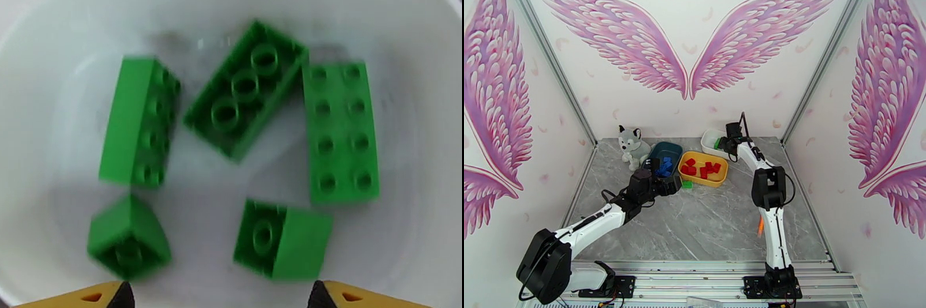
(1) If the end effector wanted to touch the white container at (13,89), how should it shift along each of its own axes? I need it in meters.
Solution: left: 0.124 / up: 0.031 / forward: 0.105
